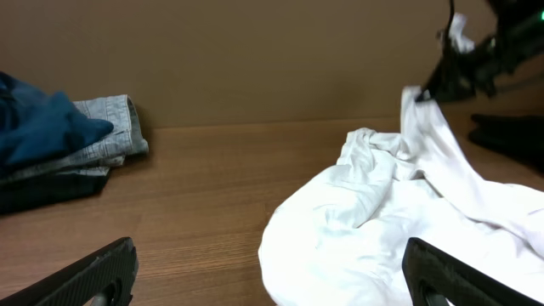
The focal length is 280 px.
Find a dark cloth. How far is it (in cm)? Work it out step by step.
Position in the image: (38, 191)
Endpoints: (50, 175), (56, 202)
Size in pixels = sqrt((56 - 50)**2 + (202 - 175)**2) = 28 px
Physical size ~ 3.9 cm
Depth = focal length * physical size / size in pixels = 280 * 3.9 / 28 = 39.0 cm
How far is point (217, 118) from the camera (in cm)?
60.4
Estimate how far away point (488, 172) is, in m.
0.478
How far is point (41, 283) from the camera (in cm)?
6.3
